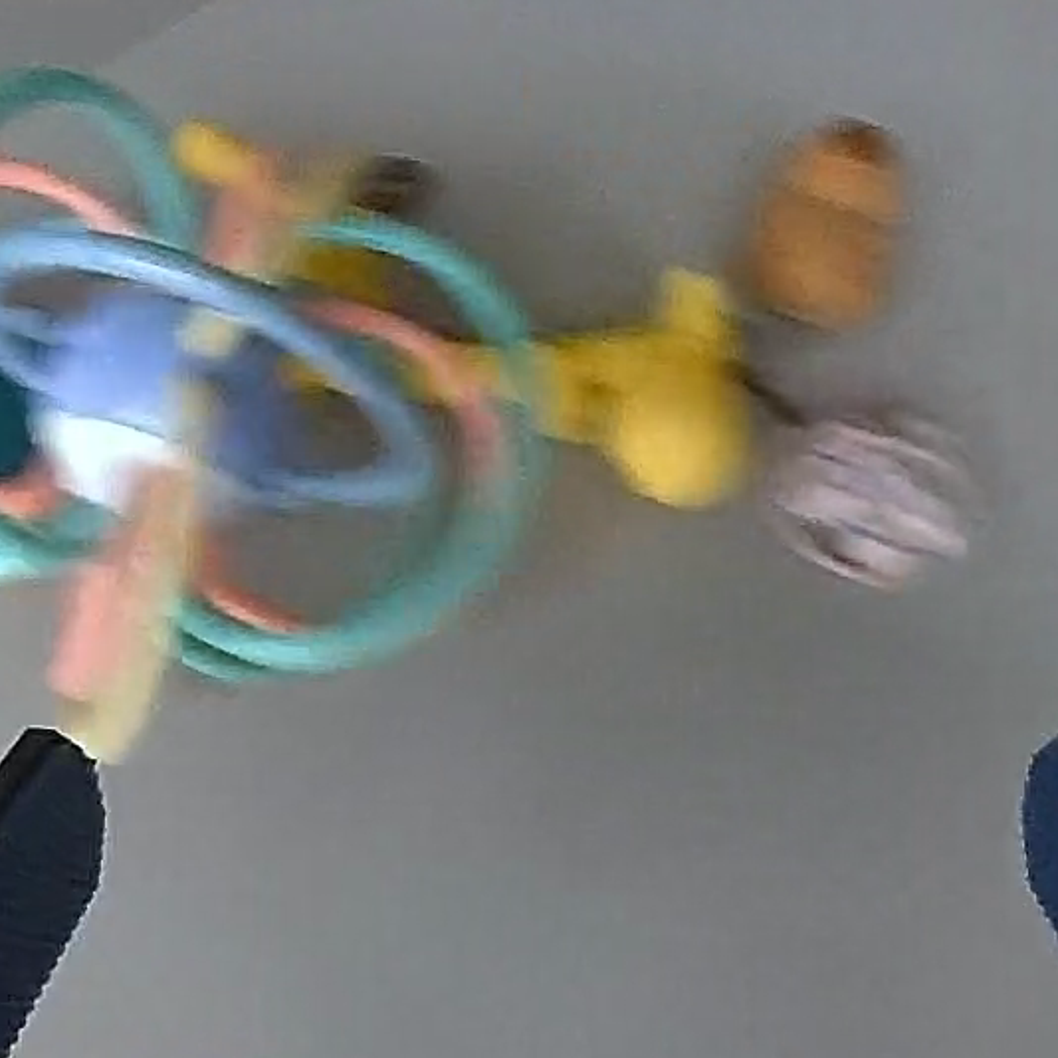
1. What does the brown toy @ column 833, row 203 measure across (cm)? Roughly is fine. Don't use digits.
Three centimetres
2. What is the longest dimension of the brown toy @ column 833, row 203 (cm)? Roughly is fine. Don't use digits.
Five centimetres
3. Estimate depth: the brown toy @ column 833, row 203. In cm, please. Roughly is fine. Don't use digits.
Twenty-five centimetres
